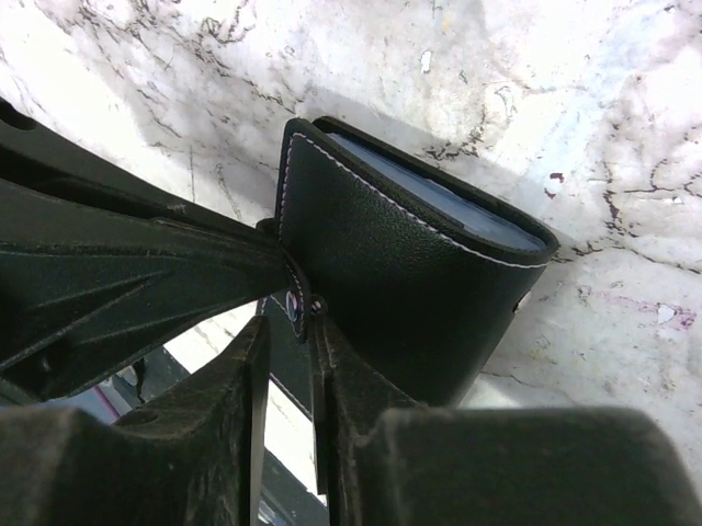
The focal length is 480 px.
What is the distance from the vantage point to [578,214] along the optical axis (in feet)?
0.352

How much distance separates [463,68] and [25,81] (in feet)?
0.853

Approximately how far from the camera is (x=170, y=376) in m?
0.305

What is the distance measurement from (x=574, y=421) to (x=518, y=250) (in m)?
0.071

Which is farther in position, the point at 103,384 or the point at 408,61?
the point at 103,384

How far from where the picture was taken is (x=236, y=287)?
0.451 ft

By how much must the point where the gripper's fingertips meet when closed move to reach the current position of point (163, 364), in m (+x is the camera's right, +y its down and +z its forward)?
(-0.105, 0.047, 0.155)

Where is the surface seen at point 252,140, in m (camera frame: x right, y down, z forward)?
(-0.034, -0.042, 0.160)

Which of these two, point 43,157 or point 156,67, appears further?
point 156,67

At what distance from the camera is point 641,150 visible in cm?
9.5

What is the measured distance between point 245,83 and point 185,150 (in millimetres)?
49

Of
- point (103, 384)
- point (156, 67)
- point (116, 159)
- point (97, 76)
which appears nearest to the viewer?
point (156, 67)

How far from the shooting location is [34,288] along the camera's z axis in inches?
4.48

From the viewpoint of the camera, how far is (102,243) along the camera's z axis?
0.345ft

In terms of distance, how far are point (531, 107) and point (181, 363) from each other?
0.817 feet

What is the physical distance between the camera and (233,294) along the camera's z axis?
0.458 feet

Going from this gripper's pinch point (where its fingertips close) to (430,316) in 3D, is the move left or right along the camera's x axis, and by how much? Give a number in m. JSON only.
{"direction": "right", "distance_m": 0.038}

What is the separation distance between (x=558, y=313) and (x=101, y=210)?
4.48 inches

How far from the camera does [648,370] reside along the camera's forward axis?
0.370ft

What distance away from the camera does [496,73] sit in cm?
10.5

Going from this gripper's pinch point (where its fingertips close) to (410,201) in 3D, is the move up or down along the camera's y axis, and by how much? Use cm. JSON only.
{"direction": "up", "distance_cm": 3.3}

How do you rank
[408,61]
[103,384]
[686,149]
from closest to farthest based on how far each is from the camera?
[686,149], [408,61], [103,384]

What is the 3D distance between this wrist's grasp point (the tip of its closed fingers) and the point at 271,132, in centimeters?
6.2

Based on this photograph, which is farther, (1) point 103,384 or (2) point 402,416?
(1) point 103,384

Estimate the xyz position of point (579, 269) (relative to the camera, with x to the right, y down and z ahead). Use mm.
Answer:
(52, 1, 112)

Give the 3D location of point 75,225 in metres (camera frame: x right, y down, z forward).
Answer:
(-0.063, -0.009, 0.103)

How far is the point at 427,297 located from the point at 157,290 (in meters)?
0.073
